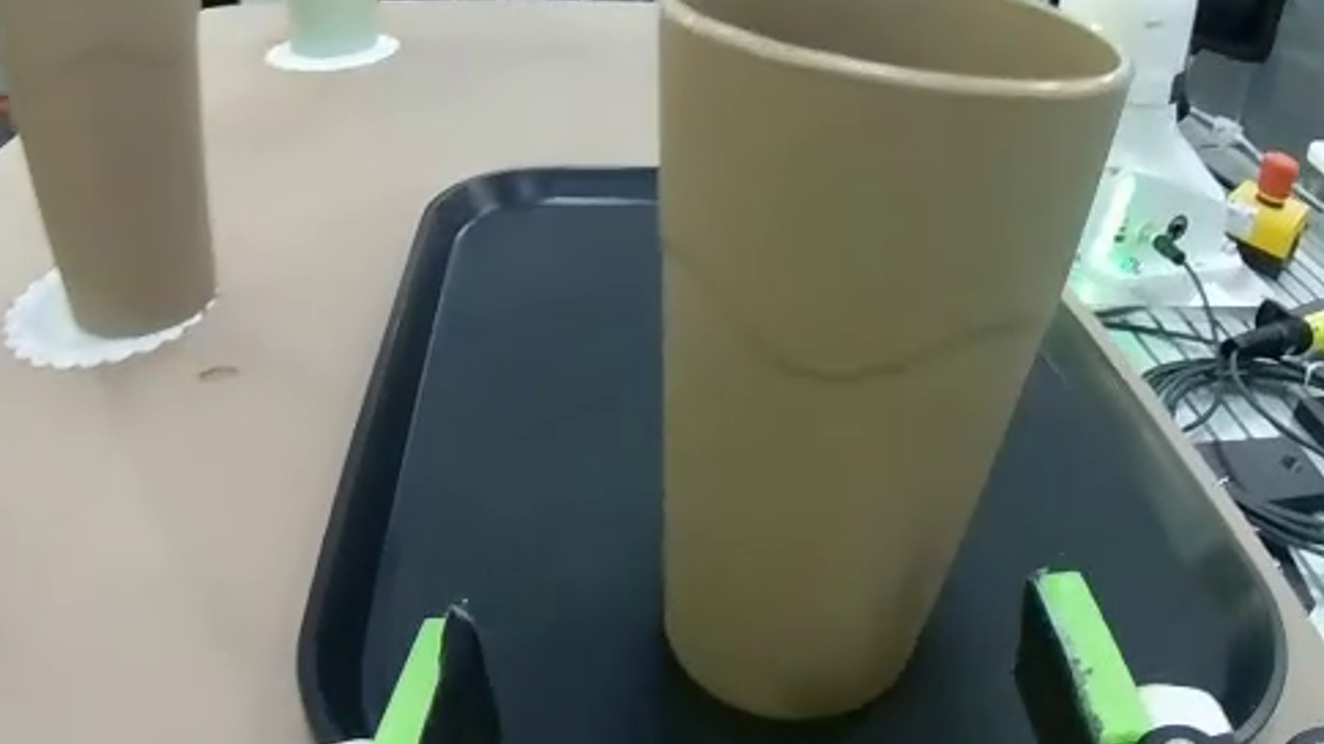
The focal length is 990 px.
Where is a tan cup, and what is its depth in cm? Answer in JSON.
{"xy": [884, 138], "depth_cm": 14.0}
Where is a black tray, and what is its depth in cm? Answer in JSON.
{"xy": [501, 485], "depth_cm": 29.3}
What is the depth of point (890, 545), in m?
0.19
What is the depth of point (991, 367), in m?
0.17
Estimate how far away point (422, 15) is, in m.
0.77
